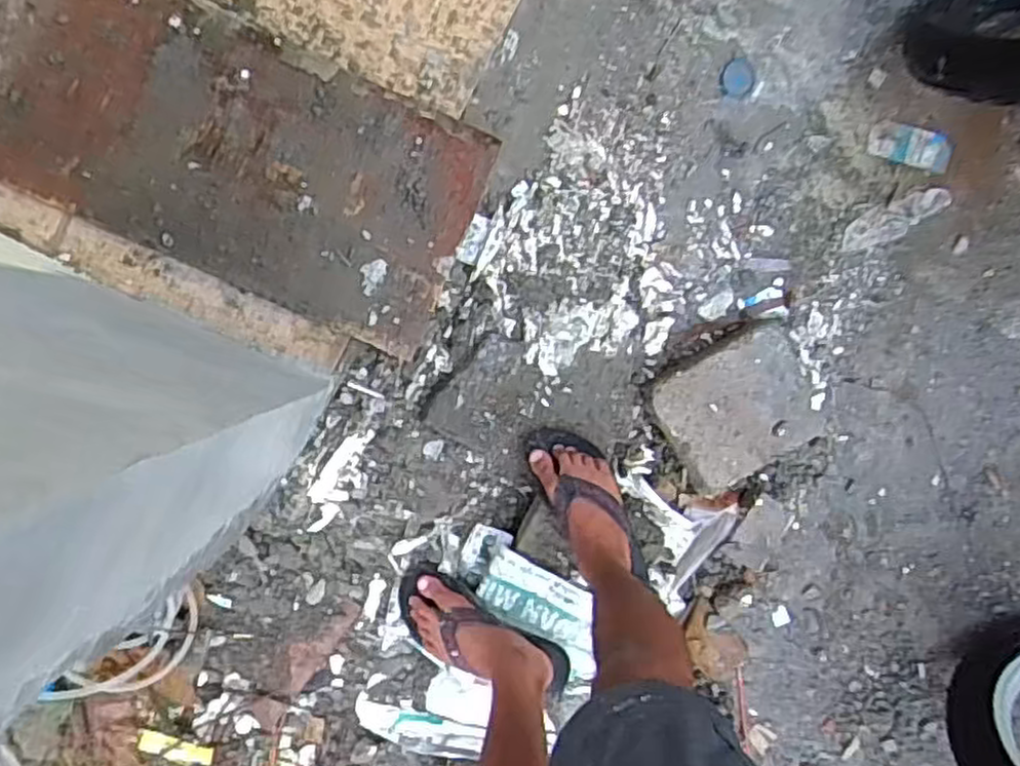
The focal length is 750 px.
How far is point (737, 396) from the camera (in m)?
1.16
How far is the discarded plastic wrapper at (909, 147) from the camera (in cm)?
123.2
